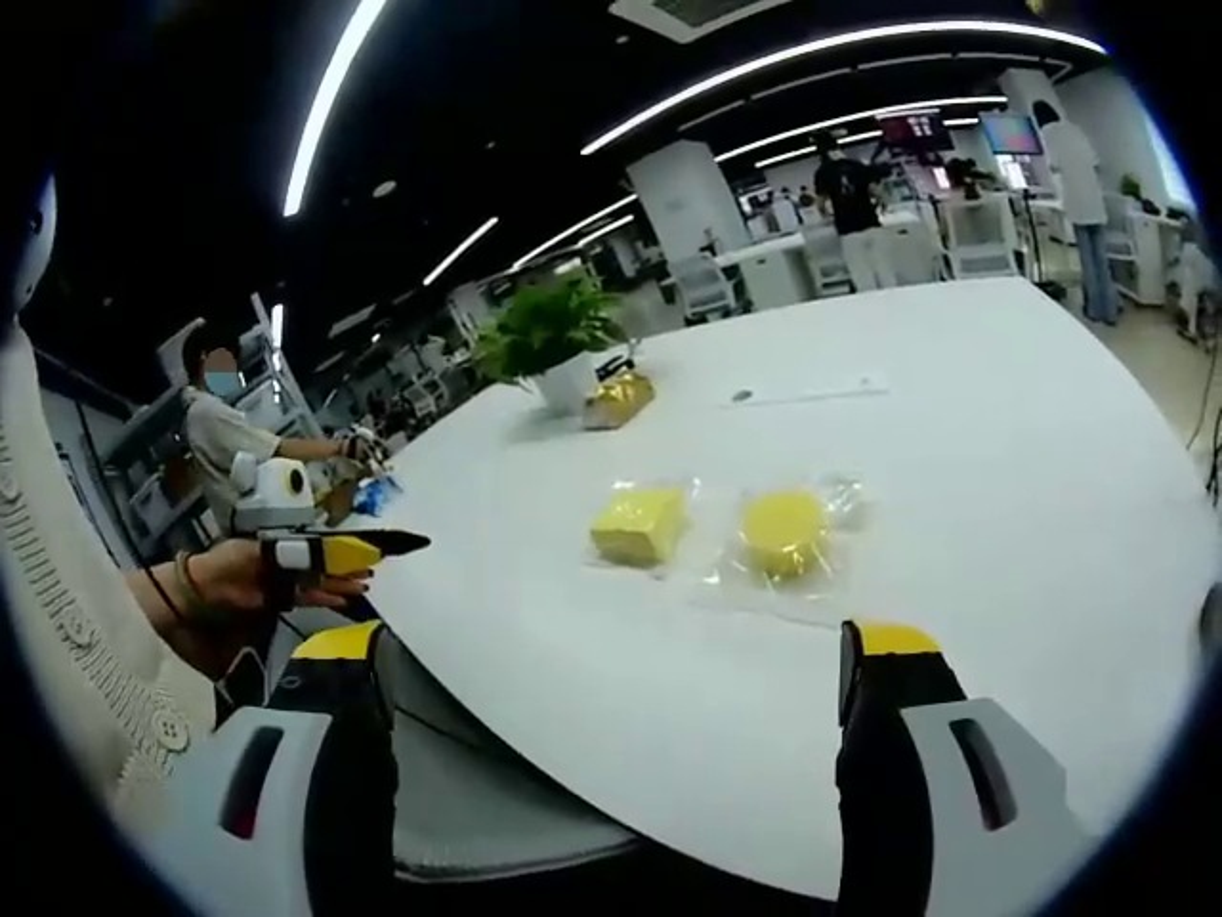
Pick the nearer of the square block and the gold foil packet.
The square block
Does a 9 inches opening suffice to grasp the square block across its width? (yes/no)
Yes
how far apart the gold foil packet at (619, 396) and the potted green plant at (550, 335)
Around 9.4 inches
